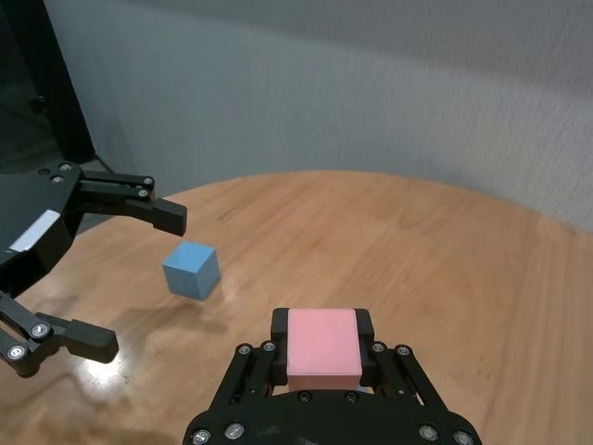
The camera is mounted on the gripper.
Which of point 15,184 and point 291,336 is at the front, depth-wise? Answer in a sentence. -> The nearer one is point 291,336.
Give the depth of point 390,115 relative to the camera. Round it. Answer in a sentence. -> Its depth is about 47 cm.
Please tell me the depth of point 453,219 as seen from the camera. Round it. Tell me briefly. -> About 37 cm.
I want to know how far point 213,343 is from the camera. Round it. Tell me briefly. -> About 25 cm.
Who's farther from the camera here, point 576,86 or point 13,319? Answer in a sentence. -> Point 576,86 is the more distant one.
